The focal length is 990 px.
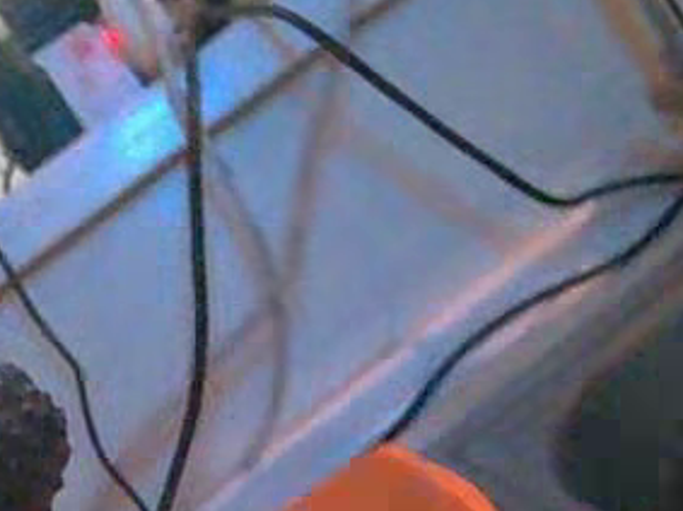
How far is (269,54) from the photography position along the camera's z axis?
53.6cm

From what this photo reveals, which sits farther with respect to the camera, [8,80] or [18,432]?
[8,80]

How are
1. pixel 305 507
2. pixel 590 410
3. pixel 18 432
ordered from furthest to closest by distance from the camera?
pixel 590 410, pixel 305 507, pixel 18 432

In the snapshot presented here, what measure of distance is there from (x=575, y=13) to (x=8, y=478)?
54.2 cm

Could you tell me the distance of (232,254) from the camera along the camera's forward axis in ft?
1.764

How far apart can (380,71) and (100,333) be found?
0.212 m

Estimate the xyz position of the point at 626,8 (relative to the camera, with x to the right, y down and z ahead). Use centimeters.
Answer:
(16.3, -14.1, 58.3)

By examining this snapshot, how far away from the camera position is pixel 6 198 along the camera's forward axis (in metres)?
0.508

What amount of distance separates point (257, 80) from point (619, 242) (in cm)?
22.7

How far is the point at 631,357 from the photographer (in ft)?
1.575

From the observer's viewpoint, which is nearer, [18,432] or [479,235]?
[18,432]

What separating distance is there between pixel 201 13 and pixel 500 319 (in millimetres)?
240

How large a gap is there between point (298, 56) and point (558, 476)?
266 mm

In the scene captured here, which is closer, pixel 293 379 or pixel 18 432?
pixel 18 432

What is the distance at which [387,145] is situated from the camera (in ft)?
1.828

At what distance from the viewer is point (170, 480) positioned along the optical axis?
0.464 meters

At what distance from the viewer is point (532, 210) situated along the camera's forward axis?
57.9 cm

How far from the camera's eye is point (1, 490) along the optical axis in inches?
3.27

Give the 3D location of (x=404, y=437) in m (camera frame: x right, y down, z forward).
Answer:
(0.035, 0.102, 0.537)

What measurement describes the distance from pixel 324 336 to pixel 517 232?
129 millimetres

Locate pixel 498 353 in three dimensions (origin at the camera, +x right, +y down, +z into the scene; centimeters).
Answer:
(8.9, 5.7, 55.9)

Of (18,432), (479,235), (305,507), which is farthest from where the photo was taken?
(479,235)

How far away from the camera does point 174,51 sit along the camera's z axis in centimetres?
53.2
